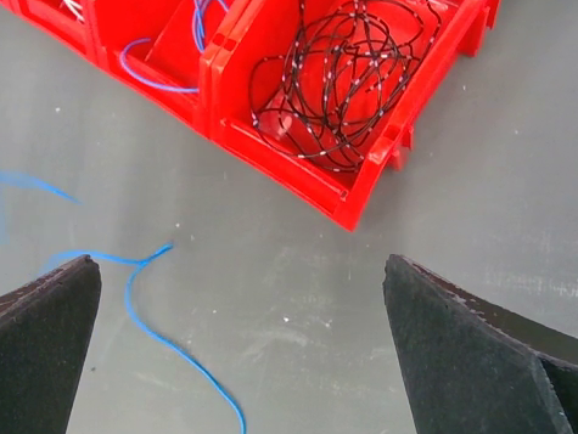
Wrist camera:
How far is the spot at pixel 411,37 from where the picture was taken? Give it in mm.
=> 332 mm.
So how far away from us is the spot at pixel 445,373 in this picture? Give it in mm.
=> I'd say 107 mm.
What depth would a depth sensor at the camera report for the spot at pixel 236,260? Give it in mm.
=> Maybe 354 mm.
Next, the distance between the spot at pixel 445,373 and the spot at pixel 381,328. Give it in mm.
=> roughly 219 mm
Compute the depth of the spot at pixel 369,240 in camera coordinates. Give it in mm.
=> I'd estimate 329 mm.
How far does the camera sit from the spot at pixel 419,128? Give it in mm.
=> 328 mm, roughly.
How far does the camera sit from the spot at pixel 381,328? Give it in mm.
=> 321 mm.
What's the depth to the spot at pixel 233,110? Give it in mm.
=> The depth is 317 mm.
